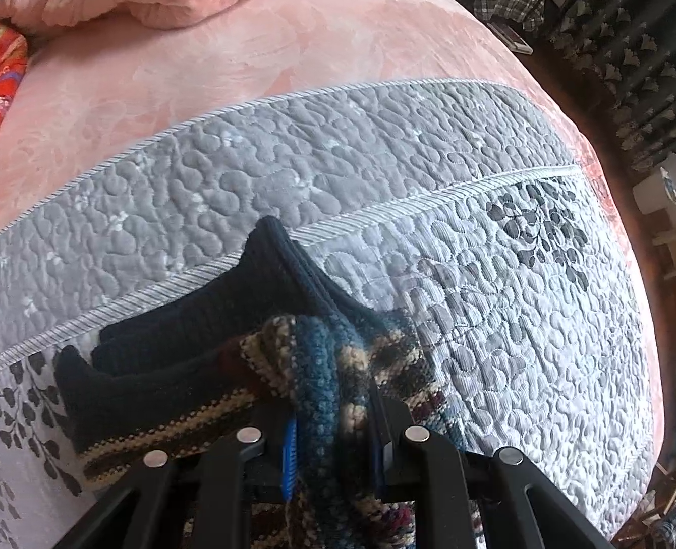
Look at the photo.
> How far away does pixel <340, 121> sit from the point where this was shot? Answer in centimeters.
27.6 centimeters
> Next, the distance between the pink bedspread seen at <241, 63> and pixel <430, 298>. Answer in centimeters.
32.7 centimeters
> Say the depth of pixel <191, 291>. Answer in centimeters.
21.7 centimeters
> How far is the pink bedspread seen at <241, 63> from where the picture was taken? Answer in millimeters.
284 millimeters
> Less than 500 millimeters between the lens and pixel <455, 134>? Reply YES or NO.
YES
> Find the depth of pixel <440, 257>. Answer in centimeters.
25.7 centimeters
